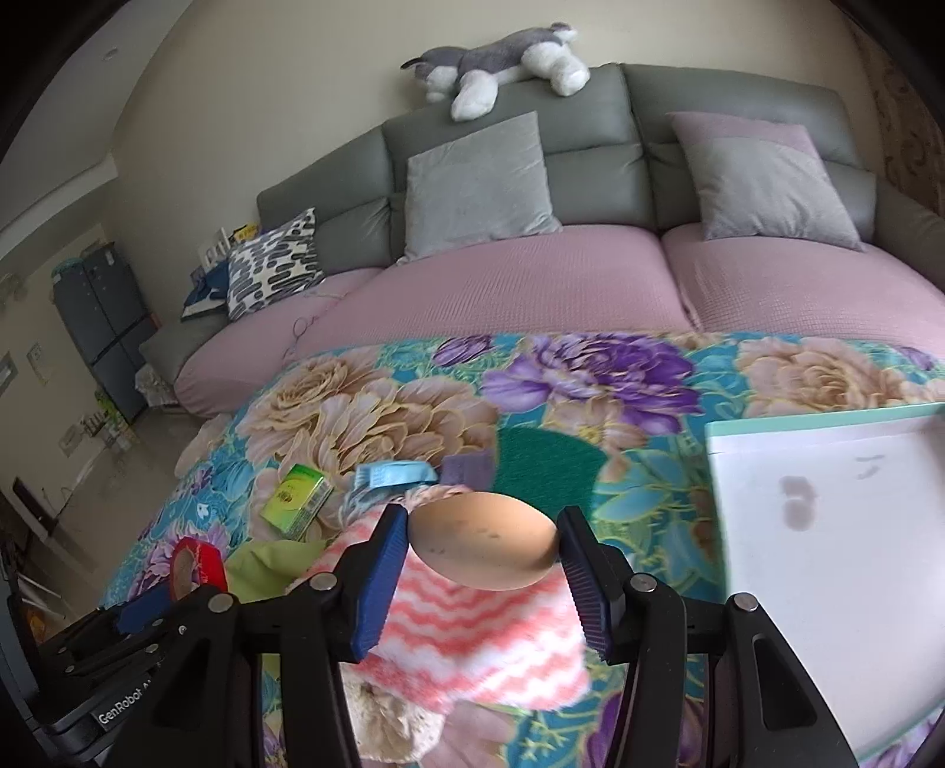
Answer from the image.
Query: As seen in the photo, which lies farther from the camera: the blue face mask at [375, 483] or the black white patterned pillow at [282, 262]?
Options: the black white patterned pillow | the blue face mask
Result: the black white patterned pillow
